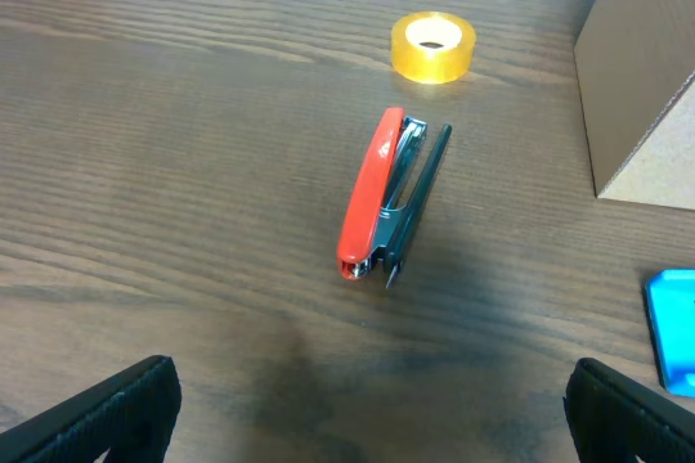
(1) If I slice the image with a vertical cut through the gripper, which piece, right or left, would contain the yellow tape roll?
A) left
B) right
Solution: B
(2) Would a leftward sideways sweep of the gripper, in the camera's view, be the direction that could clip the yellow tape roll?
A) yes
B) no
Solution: B
